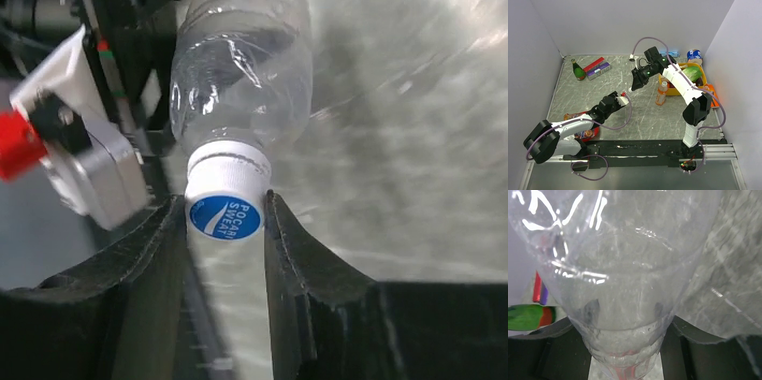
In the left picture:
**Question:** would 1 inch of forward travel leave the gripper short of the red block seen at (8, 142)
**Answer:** No

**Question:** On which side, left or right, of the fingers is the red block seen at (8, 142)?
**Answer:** left

